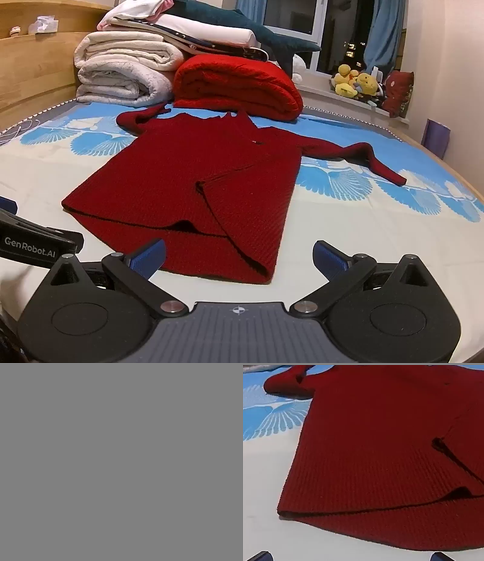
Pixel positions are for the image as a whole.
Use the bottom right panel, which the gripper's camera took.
> Roughly how far is pixel (402, 508) from the small dark red knit cardigan near (392, 448) in the actual scene, in inches? Return JSON.
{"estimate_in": 4.2}
> Note to self: check how much farther pixel (443, 466) is from the camera than pixel (402, 508). [inches] Return JSON.
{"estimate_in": 1.8}
> What's the depth to the small dark red knit cardigan near (392, 448), in inches? Return JSON.
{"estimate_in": 13.8}
> In terms of distance to the camera, which is greater: pixel (411, 546) or pixel (450, 404)? Return JSON.
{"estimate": "pixel (450, 404)"}
